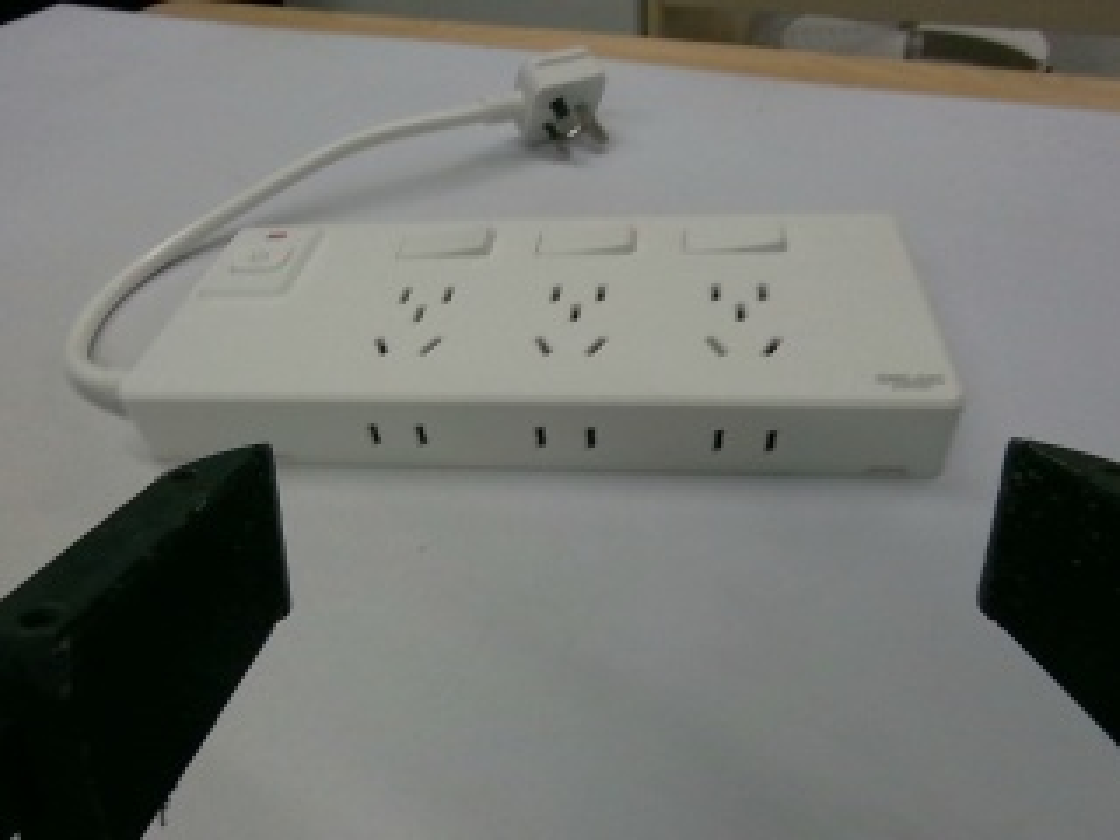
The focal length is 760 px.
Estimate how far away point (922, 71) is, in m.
0.42
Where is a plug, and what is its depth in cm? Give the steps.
Location: (558, 82)
Endpoints: (559, 54), (564, 148)
Span in the image = sqrt((564 - 559)^2 + (148 - 54)^2) = 94 px
Real span: about 3.8 cm
Distance = focal length * real span / span in the image = 760 * 3.8 / 94 = 30.7 cm
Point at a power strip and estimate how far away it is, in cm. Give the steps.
Location: (698, 341)
Endpoints: (167, 331), (944, 345)
Span in the image = sqrt((944 - 167)^2 + (345 - 331)^2) = 777 px
Real span: about 20.9 cm
Distance = focal length * real span / span in the image = 760 * 20.9 / 777 = 20.4 cm
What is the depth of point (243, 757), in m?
0.15
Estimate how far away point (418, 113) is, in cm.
38.1
